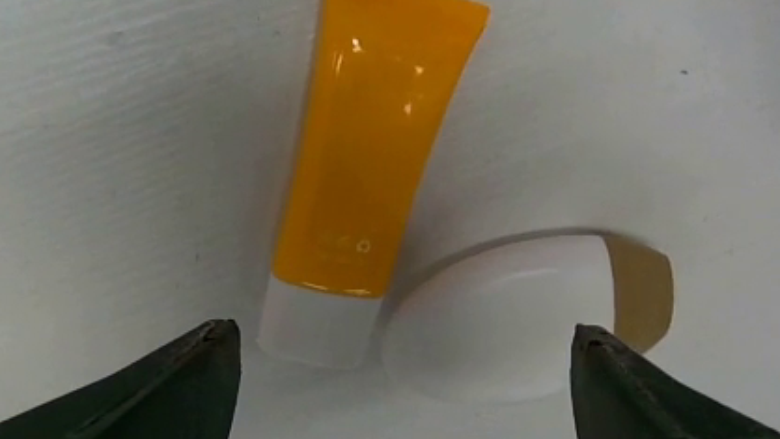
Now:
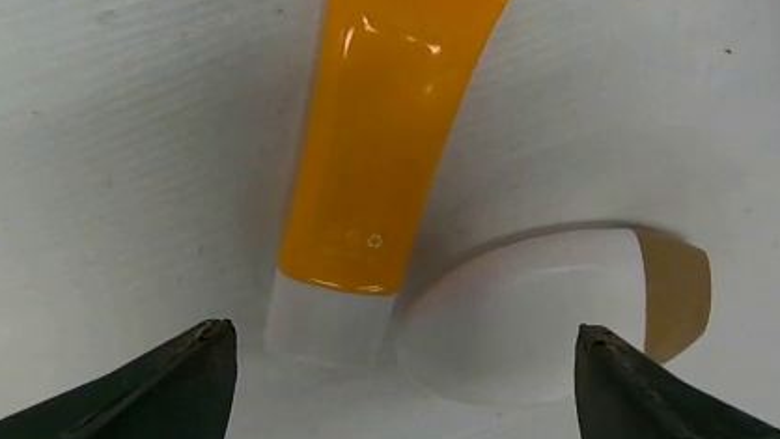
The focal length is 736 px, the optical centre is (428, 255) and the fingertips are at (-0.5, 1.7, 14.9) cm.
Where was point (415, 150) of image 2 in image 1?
[400, 162]
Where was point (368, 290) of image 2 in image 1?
[356, 293]
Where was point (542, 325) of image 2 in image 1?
[517, 327]
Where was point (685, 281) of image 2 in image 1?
[650, 284]
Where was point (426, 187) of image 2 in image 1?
[410, 197]
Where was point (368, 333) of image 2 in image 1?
[355, 334]
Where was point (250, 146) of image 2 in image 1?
[247, 159]
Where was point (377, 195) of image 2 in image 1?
[366, 204]
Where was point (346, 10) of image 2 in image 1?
[338, 33]
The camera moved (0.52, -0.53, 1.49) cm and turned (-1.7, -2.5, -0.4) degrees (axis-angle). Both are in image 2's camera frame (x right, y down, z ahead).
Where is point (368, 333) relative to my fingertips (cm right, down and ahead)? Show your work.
In image 1: (355, 334)
Lens distortion: small
Corrected for the turn = (355, 334) rotated by (1.7, 2.5, 0.4) degrees = (387, 311)
Shift in y = 311 - 333 = -22 px
Pixels from centre = 311 - 255 = 56 px
Depth = (focal length * move down - pixels from centre * move ahead) / shift = (736 * (-0.53) - 56 * 1.49) / (-22) = (-390.08 - 83.44) / (-22) = -473.52 / (-22) = 21.5 cm
Right of the camera = (x - centre x) * depth / focal length = (368 - 428) * 21.5 / 736 = -1.8 cm
Down from the camera = (y - centre y) * depth / focal length = (333 - 255) * 21.5 / 736 = 2.3 cm
From the fingertips = (right, down, depth) - fingertips = (-1.8, 2.3, 21.5) - (-0.5, 1.7, 14.9) = (-1.3, 0.6, 6.6) cm
Between the fingers? no
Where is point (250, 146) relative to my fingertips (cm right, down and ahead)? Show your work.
In image 1: (247, 159)
Lens distortion: small
Corrected for the turn = (247, 159) rotated by (1.7, 2.5, 0.4) degrees = (281, 137)
Shift in x = 281 - 250 = 31 px
Pixels from centre = 281 - 428 = -147 px
Depth = (focal length * move right - pixels from centre * move ahead) / shift = (736 * 0.52 - (-147) * 1.49) / 31 = (382.72 - (-219.03)) / 31 = 601.75 / 31 = 19.4 cm
Right of the camera = (x - centre x) * depth / focal length = (250 - 428) * 19.4 / 736 = -4.7 cm
Down from the camera = (y - centre y) * depth / focal length = (146 - 255) * 19.4 / 736 = -2.9 cm
From the fingertips = (right, down, depth) - fingertips = (-4.7, -2.9, 19.4) - (-0.5, 1.7, 14.9) = (-4.2, -4.6, 4.5) cm
Between the fingers? no
